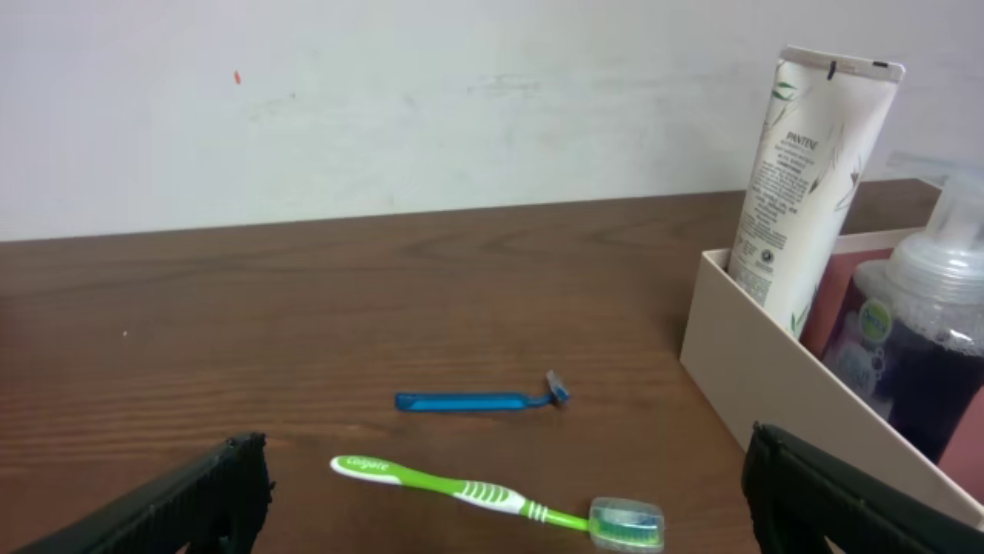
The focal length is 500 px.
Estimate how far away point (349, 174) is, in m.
0.576
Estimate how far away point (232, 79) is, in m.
0.511
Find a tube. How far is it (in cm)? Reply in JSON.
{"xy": [832, 90], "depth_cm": 23.5}
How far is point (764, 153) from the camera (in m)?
0.269
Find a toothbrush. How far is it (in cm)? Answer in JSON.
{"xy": [623, 523], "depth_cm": 24.7}
